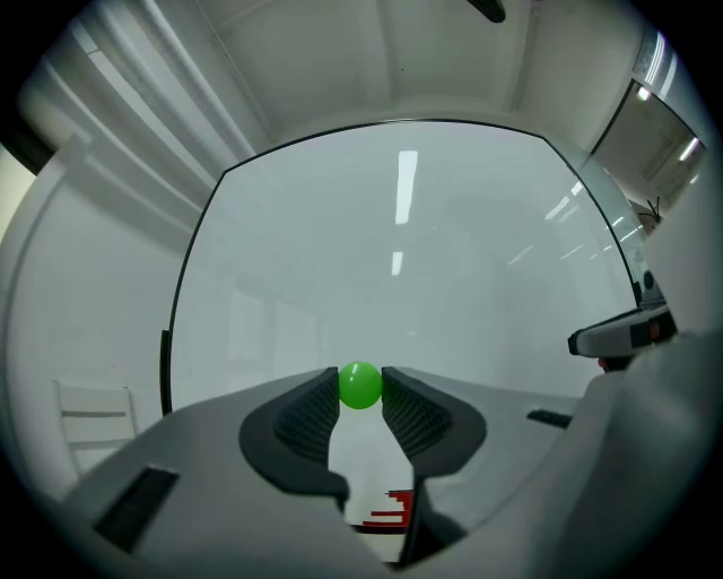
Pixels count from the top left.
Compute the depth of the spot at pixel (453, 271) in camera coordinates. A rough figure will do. roughly 23 centimeters
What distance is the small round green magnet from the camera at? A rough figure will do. roughly 10 centimeters
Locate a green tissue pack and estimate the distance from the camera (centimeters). This image doesn't seem to have a green tissue pack in it.
